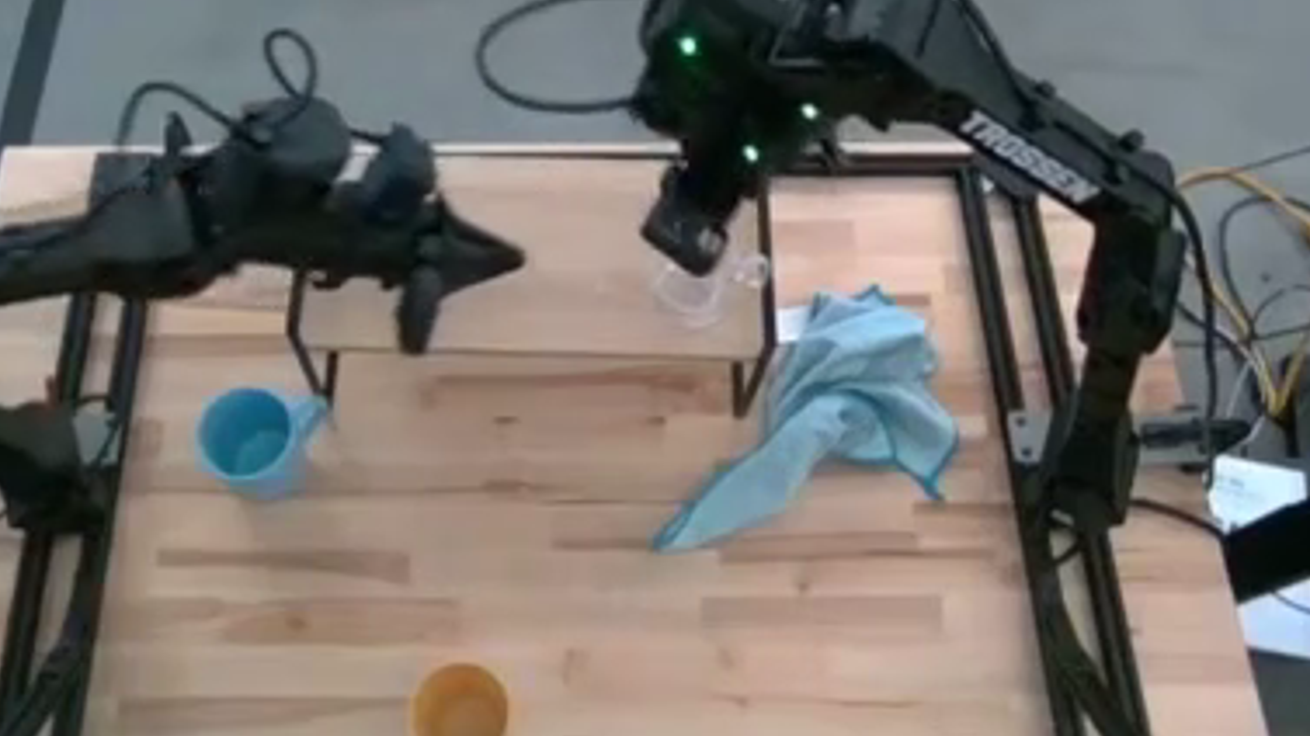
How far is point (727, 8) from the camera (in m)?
0.641
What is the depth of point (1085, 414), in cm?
84.8
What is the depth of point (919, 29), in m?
0.598
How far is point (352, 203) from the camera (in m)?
0.775
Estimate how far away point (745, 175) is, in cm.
73.8
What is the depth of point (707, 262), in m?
0.720
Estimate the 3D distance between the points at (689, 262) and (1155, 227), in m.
0.271
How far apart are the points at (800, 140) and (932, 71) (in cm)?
11.1
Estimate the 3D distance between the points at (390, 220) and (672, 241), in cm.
19.2
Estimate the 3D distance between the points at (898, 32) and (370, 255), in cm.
37.5
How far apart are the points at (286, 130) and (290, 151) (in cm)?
1.5
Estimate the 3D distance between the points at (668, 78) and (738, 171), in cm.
7.7
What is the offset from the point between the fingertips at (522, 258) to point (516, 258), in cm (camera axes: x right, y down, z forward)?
-0.5, 0.1, -1.0
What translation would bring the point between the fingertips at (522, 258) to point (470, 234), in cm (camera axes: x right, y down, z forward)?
-3.8, -1.7, -1.6
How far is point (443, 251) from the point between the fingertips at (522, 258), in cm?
7.9
